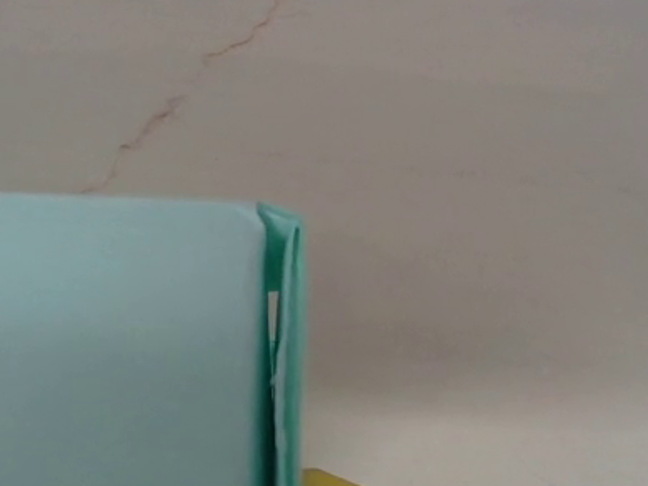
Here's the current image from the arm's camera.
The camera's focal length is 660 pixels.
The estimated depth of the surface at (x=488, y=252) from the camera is 152 mm.
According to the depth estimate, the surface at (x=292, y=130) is 151 mm from the camera.
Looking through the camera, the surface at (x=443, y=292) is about 150 mm away.
